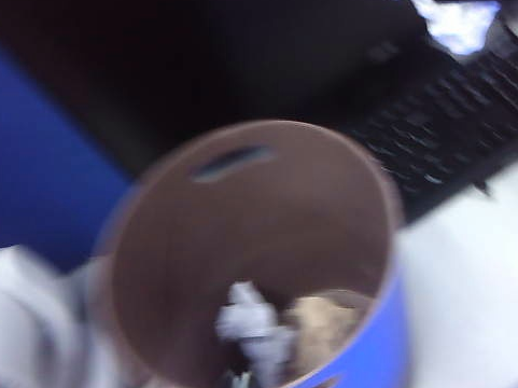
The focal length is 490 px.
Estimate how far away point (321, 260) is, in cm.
48.7
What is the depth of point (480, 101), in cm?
60.2
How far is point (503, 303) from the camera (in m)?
0.487
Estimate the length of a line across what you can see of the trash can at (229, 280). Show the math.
True span ≈ 19.5 cm
Opposite edges: (99, 280), (399, 280)
Apparent span = 399 - 99 = 300 px
